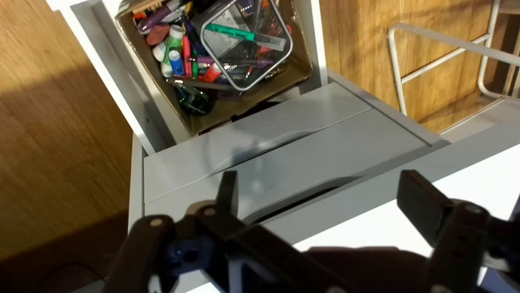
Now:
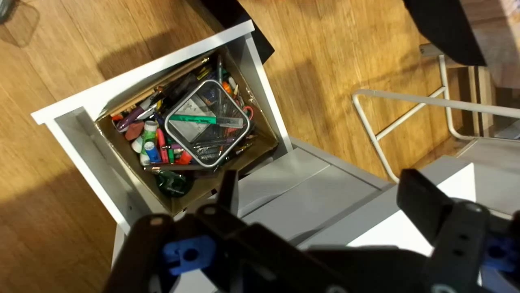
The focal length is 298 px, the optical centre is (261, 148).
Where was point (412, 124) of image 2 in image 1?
[442, 71]
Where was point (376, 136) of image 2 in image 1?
[401, 78]
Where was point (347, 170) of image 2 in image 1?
[391, 117]
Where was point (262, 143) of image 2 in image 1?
[293, 71]
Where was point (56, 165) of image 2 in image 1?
[63, 60]
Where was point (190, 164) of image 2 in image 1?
[215, 83]
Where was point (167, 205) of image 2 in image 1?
[186, 123]
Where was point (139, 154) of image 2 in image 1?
[161, 62]
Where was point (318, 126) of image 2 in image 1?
[344, 59]
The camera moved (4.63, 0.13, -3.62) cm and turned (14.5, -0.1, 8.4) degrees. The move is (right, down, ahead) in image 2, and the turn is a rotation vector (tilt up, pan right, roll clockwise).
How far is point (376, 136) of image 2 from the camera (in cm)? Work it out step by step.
Same point in image 1: (401, 78)
Lens distortion: small
Corrected for the turn = (401, 78) rotated by (-14.5, 0.1, -8.4) degrees = (391, 135)
Shift in x = 391 − 376 = 15 px
Pixels from centre = 391 − 261 = 130 px
Depth = (focal length × move right − pixels from centre × move ahead) / shift = (298 × 4.63 − 130 × (-3.62)) / 15 = (1379.74 − (-470.6)) / 15 = 1850.34 / 15 = 123.4 cm
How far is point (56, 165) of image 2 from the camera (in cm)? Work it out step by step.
Same point in image 1: (63, 60)
Lens distortion: small
Corrected for the turn = (63, 60) rotated by (-14.5, 0.1, -8.4) degrees = (64, 166)
Shift in x = 64 − 56 = 8 px, too small to triangulate
Estimated depth ≈ 82.0 cm
